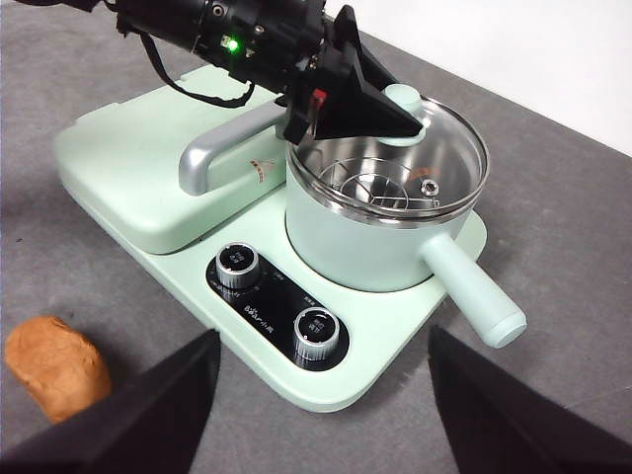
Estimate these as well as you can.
Please state where the knob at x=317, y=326 is relative to the camera as three numbers (x, y, z) in centimetres, using axes x right, y down, z forward.
=> (-0.5, 6.5, 31.7)
where's the lid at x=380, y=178 relative to the fingertips? xyz in centimetres, axes x right, y down, z forward
=> (5.0, -8.1, 27.8)
